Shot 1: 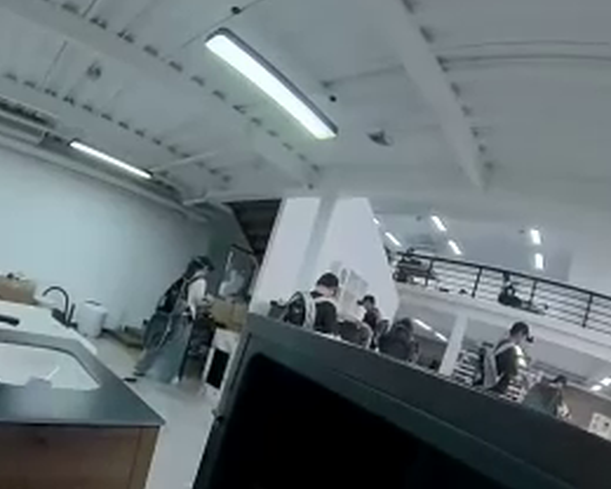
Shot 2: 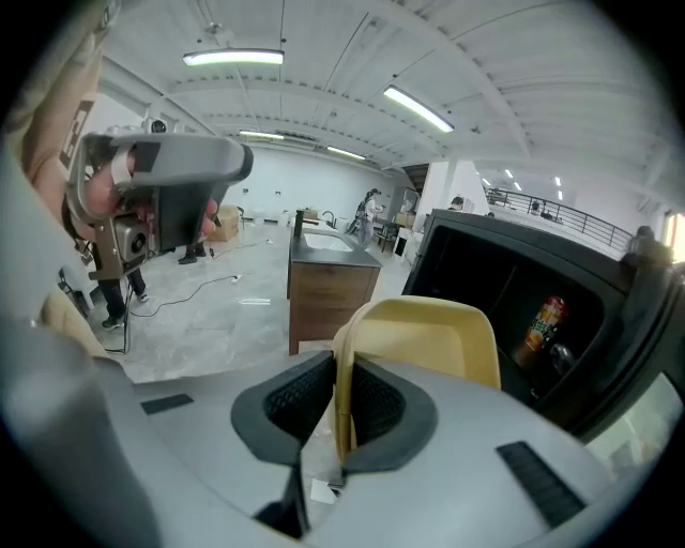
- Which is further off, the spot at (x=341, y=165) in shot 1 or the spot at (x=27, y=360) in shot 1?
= spot at (x=341, y=165) in shot 1
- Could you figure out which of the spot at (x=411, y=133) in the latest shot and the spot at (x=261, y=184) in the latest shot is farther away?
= spot at (x=261, y=184) in the latest shot
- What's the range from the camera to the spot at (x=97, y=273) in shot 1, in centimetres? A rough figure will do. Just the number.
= 479
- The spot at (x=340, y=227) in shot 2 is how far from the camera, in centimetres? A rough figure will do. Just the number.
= 543
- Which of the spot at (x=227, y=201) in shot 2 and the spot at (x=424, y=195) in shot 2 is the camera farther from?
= spot at (x=227, y=201) in shot 2
